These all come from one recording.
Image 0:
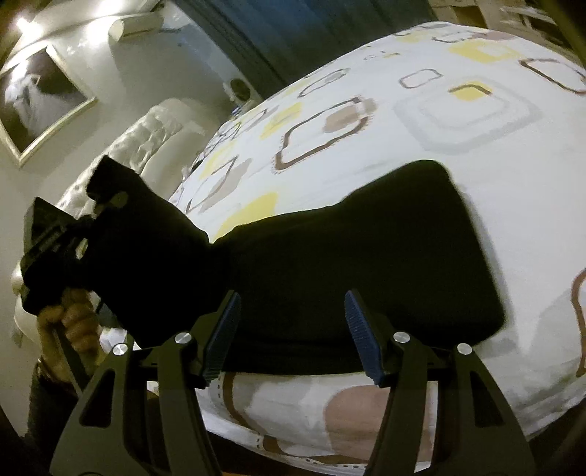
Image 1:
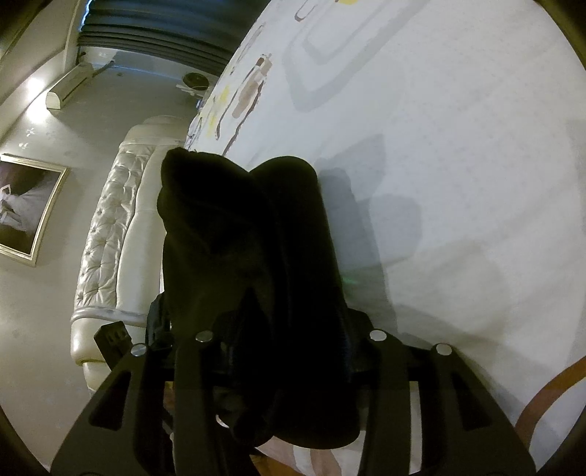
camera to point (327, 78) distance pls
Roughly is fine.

approximately 0.15 meters

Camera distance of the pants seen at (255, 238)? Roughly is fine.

approximately 0.12 meters

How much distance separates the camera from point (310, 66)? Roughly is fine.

approximately 0.18 meters

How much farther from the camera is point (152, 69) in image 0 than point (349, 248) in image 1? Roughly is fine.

1.46 meters

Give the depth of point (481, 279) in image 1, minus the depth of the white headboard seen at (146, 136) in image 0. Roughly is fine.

-1.14 meters

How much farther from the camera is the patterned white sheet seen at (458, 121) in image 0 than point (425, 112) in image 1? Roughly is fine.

0.16 meters

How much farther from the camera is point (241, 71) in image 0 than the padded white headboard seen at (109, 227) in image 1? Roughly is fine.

1.38 meters

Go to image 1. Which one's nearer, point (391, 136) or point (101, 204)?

point (391, 136)

